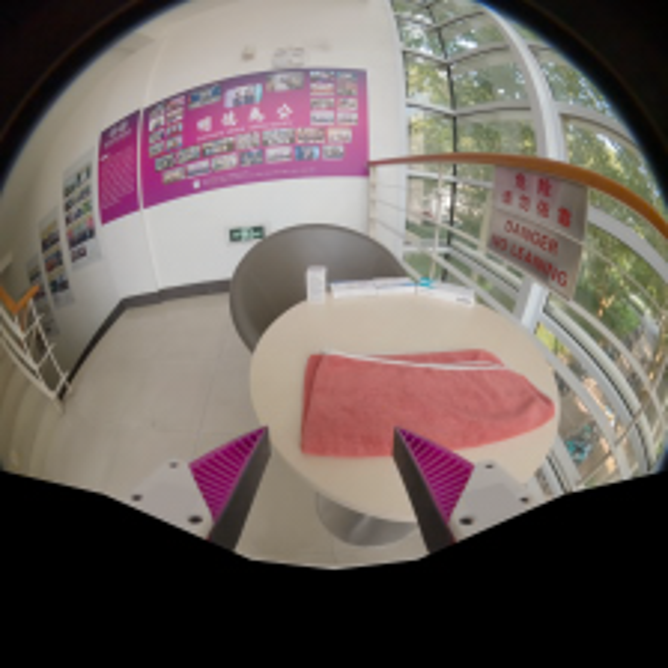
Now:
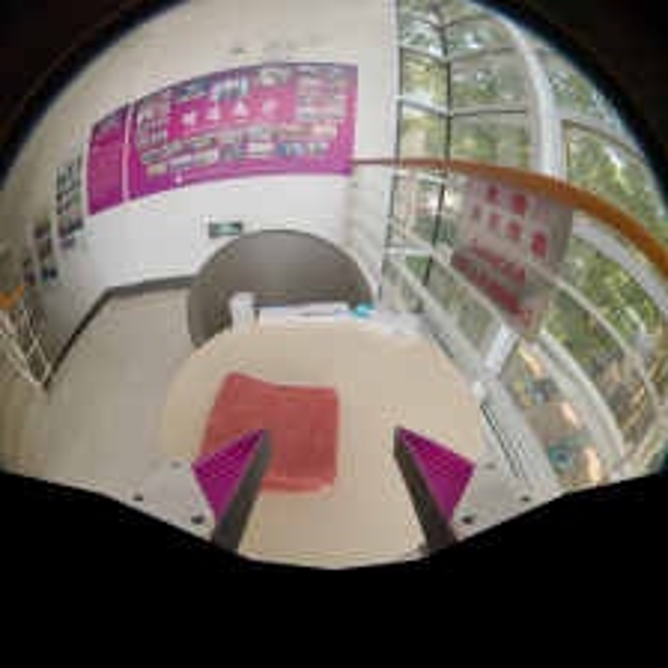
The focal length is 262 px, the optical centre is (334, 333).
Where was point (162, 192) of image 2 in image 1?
[179, 198]
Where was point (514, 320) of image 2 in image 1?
[552, 283]
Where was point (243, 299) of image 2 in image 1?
[318, 271]
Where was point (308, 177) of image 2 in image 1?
[327, 179]
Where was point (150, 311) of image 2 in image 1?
[172, 318]
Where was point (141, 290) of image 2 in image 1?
[160, 299]
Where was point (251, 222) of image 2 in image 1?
[273, 225]
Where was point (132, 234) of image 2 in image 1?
[149, 241]
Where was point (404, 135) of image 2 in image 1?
[414, 136]
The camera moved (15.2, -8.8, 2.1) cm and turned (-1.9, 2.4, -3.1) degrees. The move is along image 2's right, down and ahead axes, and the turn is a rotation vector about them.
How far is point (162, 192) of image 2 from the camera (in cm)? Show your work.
Same point in image 1: (179, 198)
Lens distortion: too large to triangulate
Depth by eye ≈ 175.8 cm
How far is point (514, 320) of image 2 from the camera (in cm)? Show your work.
Same point in image 1: (552, 283)
Lens distortion: too large to triangulate
Depth by eye ≈ 49.4 cm
